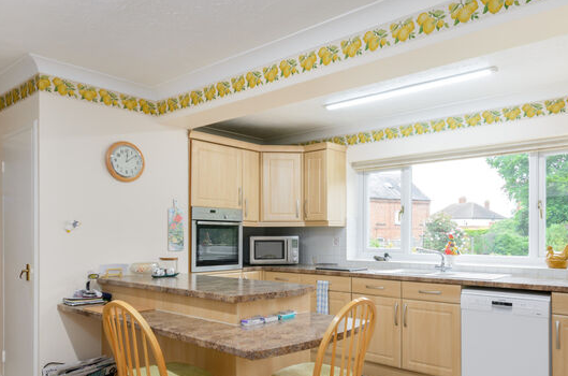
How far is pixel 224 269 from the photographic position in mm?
4653

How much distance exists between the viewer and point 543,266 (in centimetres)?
372

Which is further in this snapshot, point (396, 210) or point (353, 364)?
point (396, 210)

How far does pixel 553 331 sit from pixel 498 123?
182 centimetres

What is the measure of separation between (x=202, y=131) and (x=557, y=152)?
11.0 feet

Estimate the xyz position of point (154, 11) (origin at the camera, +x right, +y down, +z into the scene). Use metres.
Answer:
(-0.71, -0.97, 2.78)

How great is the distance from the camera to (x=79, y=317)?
3.63 m

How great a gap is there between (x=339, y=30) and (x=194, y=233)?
94.6 inches

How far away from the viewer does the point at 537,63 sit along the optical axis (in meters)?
3.16

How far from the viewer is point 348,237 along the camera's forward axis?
5.04m

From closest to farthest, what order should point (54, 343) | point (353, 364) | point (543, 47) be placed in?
1. point (353, 364)
2. point (543, 47)
3. point (54, 343)

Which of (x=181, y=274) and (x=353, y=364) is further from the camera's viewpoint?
(x=181, y=274)

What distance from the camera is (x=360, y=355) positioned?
7.42 ft

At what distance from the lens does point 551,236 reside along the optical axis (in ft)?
12.3

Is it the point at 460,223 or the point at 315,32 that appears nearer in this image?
the point at 315,32

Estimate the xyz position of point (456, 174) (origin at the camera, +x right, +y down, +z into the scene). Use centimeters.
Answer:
(168, -12, 444)

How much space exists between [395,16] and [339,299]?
256cm

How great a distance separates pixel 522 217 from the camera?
3.92 m

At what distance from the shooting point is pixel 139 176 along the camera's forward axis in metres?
4.07

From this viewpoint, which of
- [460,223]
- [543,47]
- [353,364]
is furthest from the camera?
[460,223]

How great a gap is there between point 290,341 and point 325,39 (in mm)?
1749

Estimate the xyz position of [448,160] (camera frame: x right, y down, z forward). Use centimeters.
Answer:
(160, -25, 446)

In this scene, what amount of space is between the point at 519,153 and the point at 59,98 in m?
3.68
